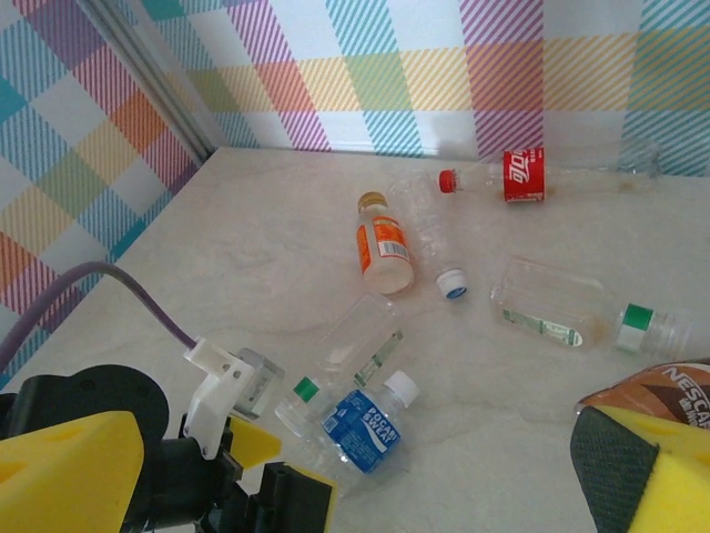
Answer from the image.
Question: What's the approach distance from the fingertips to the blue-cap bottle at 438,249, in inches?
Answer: 15.2in

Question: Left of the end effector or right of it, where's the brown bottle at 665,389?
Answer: Right

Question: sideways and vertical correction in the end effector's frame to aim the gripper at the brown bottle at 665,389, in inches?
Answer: Right by 9.1in, down by 5.9in

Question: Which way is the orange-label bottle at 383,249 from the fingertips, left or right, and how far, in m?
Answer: Right by 0.034m

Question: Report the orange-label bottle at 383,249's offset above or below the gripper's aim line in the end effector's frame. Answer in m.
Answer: Down by 0.127m

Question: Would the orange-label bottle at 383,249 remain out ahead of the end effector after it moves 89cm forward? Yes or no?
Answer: No

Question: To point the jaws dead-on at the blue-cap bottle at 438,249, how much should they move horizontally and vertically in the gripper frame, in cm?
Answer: Right by 9.7cm, down by 12.7cm

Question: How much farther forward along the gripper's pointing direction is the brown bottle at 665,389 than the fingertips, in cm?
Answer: 18.1cm

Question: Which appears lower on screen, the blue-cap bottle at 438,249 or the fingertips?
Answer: The fingertips

